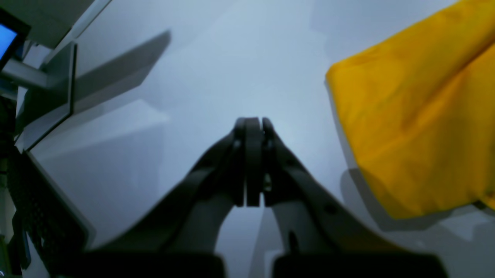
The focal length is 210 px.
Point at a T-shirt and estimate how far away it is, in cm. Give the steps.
Position in the image: (417, 116)
Endpoints: (410, 26), (410, 217)
Apparent size = 217 - 26 = 191 px
Physical size ~ 16.8 cm
Distance = focal length * physical size / apparent size = 210 * 16.8 / 191 = 18.5 cm
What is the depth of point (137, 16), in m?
0.45
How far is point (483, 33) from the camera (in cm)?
15.6
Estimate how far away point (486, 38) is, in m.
0.16
